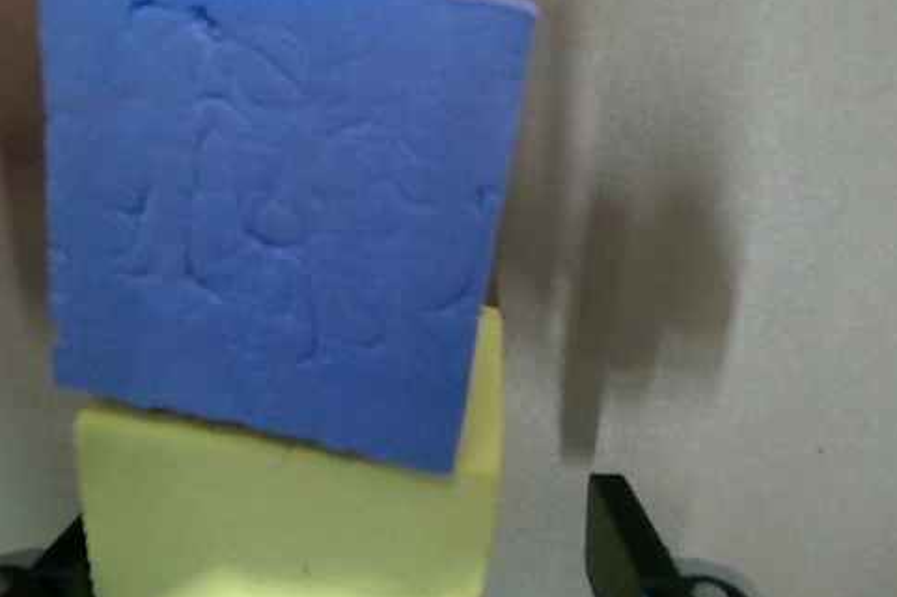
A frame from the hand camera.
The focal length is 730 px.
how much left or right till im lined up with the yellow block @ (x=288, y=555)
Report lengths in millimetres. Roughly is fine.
Left 10 mm
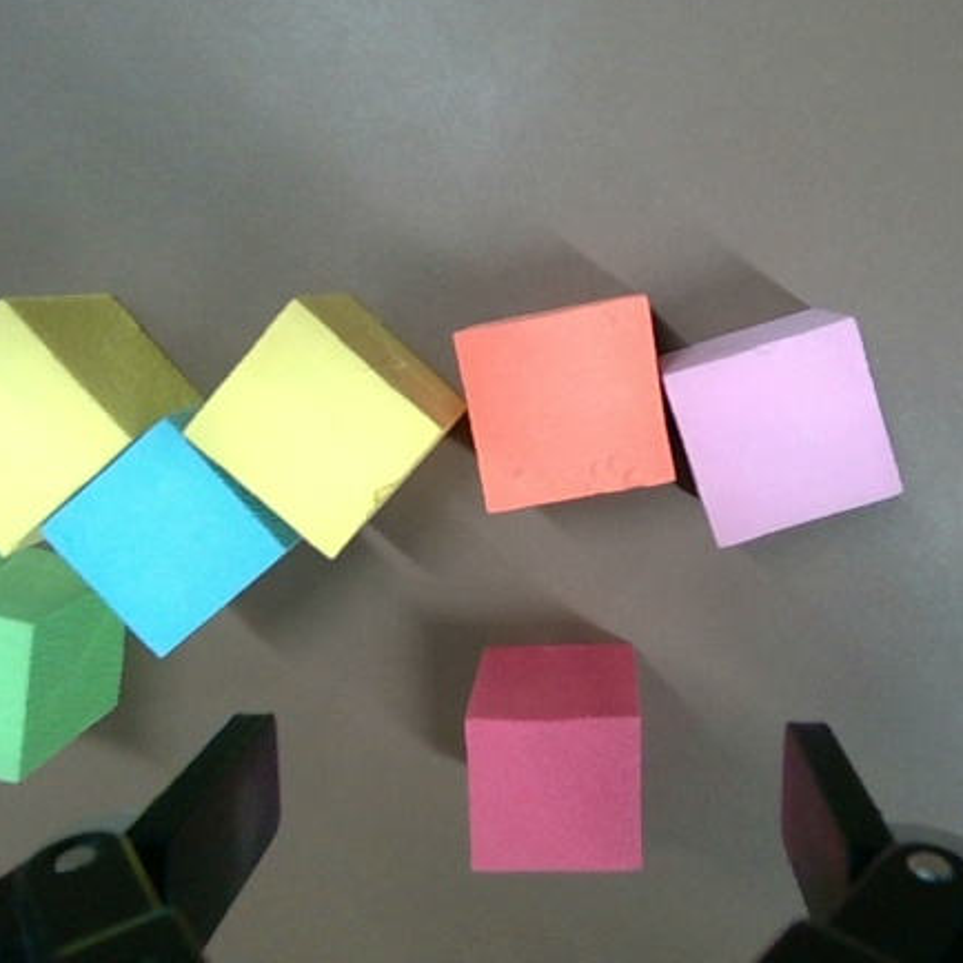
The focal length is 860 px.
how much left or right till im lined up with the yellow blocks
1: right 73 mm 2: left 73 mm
2
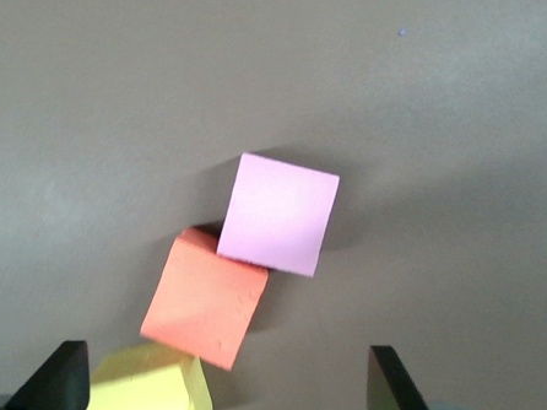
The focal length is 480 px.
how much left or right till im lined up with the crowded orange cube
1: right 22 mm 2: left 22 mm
2
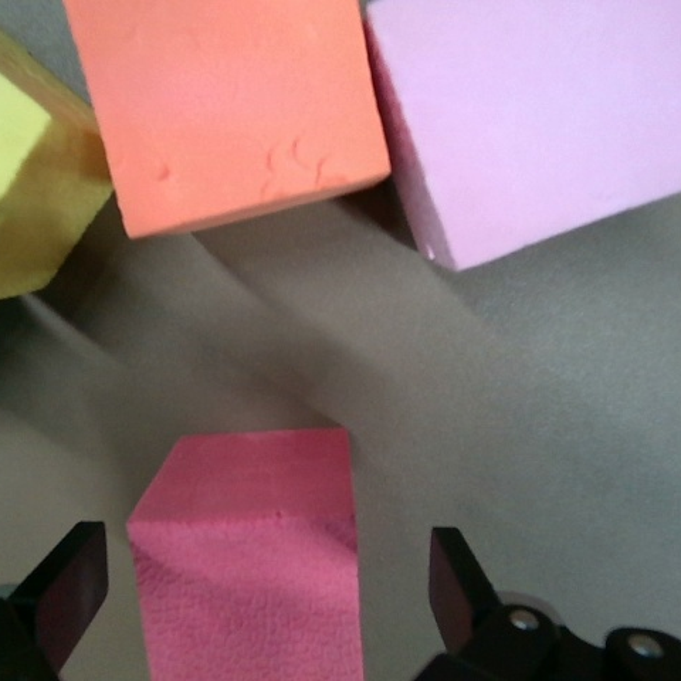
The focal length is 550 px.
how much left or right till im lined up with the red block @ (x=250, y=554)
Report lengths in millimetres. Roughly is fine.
Left 3 mm
